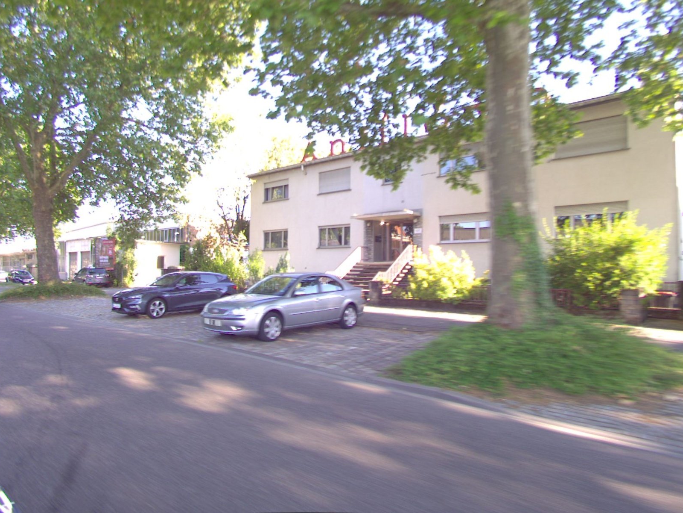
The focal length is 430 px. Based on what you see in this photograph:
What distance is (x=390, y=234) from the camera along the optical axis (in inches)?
976

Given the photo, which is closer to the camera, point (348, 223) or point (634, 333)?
point (634, 333)

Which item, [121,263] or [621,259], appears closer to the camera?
[621,259]

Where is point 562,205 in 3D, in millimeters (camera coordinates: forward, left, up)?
(17965, -8918, 1999)

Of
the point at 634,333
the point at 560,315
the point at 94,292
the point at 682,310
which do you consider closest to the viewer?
the point at 634,333

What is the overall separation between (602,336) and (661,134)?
1363 cm

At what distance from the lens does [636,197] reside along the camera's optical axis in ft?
54.0

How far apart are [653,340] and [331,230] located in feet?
66.5

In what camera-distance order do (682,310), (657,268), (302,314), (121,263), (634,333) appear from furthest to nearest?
(121,263), (682,310), (657,268), (302,314), (634,333)

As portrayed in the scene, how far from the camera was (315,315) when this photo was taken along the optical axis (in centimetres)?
1006

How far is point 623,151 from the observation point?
1671 centimetres

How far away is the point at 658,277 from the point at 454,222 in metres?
12.7

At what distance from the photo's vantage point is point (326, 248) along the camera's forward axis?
997 inches

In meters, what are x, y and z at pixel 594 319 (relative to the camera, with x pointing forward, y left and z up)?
(6.99, -3.94, -0.95)

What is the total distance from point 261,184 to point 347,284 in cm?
1962

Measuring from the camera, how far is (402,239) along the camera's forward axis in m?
26.2

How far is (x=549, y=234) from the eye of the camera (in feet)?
59.6

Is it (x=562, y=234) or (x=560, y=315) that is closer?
(x=560, y=315)

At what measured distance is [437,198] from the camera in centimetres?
2117

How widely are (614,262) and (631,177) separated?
6018mm

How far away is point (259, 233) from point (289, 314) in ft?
67.2

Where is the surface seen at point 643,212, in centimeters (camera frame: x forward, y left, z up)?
(1632, -1091, 155)

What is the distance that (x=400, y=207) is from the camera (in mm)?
22400
